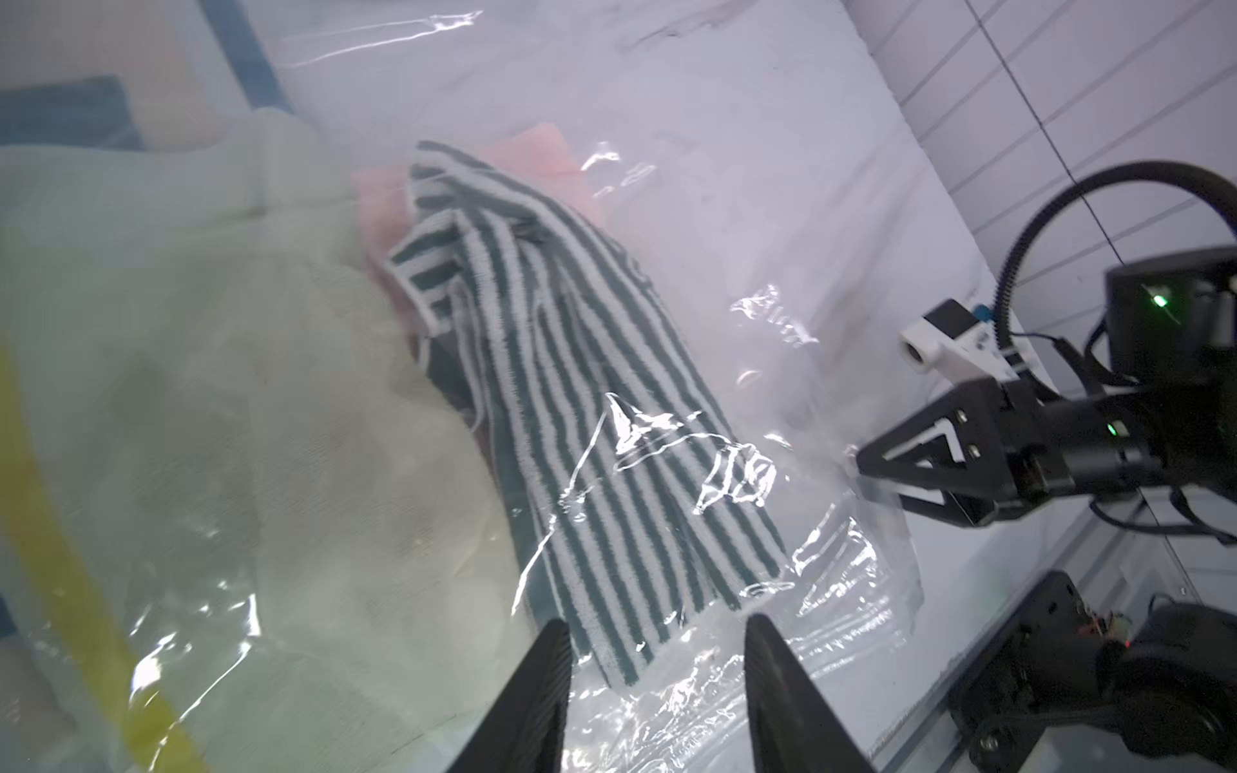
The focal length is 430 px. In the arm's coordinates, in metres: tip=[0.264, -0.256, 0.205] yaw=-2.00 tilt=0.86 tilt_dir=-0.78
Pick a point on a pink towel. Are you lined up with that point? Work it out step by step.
Pink towel: pixel (535, 153)
Going straight down, the gripper lands at: (521, 574)
Gap right in the image ≈ -0.012 m, after correcting for the viewing angle (in raw pixels, the point is right of the landing spot)
Gap up in the image ≈ 0.288 m
Image right, in the arm's axes = (cos(yaw), sin(yaw)) = (cos(-2.00), sin(-2.00)) = (-0.416, -0.909)
Image up, in the arm's axes = (-sin(yaw), cos(yaw)) = (0.909, -0.416)
Move = gap right × image right + gap up × image up = -0.012 × (-0.416, -0.909) + 0.288 × (0.909, -0.416) = (0.267, -0.109) m
New position = tip + move = (0.264, -0.256) + (0.267, -0.109) = (0.531, -0.365) m
Length of the move = √(0.267² + (-0.109)²) = 0.288 m
Lined up (within 0.02 m)? 0.288 ≥ 0.02, so no
